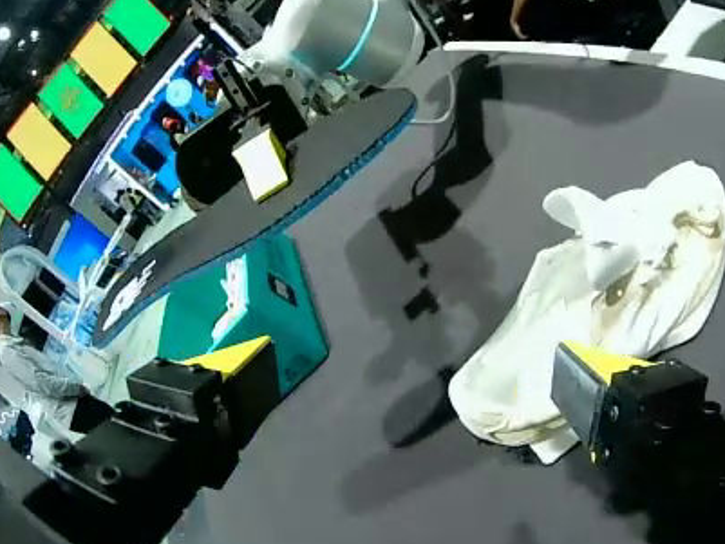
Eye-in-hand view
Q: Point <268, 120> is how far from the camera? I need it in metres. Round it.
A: About 0.26 metres.
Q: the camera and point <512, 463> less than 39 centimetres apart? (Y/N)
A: Y
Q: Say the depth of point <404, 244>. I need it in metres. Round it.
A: 0.55 metres from the camera.
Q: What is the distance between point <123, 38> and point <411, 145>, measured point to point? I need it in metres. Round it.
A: 7.51 metres
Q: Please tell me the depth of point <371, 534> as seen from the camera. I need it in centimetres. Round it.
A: Maybe 33 centimetres.
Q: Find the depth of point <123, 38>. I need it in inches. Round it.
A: 202 inches or so.
